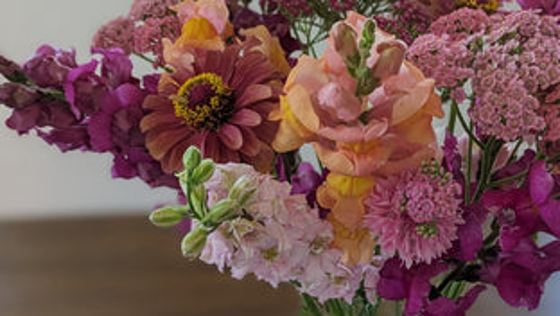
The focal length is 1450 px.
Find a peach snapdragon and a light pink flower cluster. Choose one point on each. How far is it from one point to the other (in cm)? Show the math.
Peach snapdragon: pixel (358, 121), depth ≈ 62.0 cm
Light pink flower cluster: pixel (277, 237), depth ≈ 63.3 cm
Gap in the image plane ≈ 6.1 cm
Depth gap = 63.3 - 62.0 = 1.3 cm
Total distance = √(gap in the image plane² + depth gap²) = √(6.1² + 1.3²) = 6.2 cm
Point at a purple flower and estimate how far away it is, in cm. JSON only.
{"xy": [523, 272], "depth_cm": 65.4}
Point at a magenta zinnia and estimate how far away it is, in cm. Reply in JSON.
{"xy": [216, 108], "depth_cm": 65.1}
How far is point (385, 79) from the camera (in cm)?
61.4
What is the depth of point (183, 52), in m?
0.658
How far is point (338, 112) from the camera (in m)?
0.614
